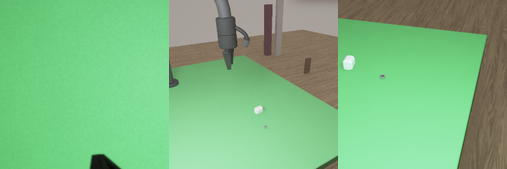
(1) Estimate depth: point (x=17, y=84). Roughly is fine.
Solution: ~12 inches
(2) Between point (x=161, y=79) and point (x=92, y=55), what's the distance? Roughly is fine.
Solution: ~4 inches
(3) Any idea how far point (x=157, y=93) is from point (x=69, y=158)? Roughly is fine.
Solution: ~6 inches
(4) Give me the range from the camera to point (x=69, y=158). Roughly is fine.
Solution: ~13 inches
(5) Point (x=92, y=55) is how far from the camera? Roughly is fine.
Solution: ~12 inches
(6) If I'm looking through this camera, how far away is point (x=157, y=93)? Roughly is fine.
Solution: ~13 inches
(7) depth of point (x=161, y=79)
Roughly is fine.
Solution: ~13 inches
